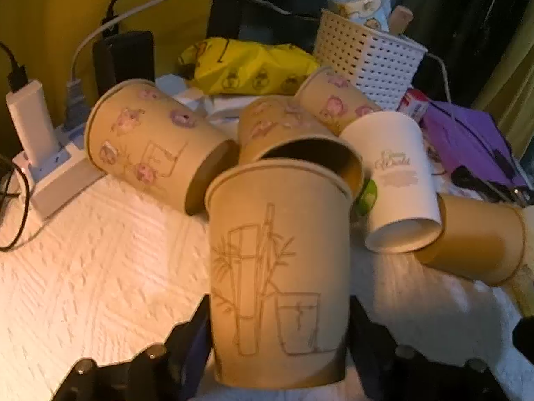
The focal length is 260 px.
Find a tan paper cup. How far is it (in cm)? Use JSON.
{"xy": [279, 216], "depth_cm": 9.1}
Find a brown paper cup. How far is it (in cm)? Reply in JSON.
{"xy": [481, 242], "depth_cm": 13.4}
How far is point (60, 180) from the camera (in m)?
0.128
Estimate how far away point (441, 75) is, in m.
0.627
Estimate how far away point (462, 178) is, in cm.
23.4
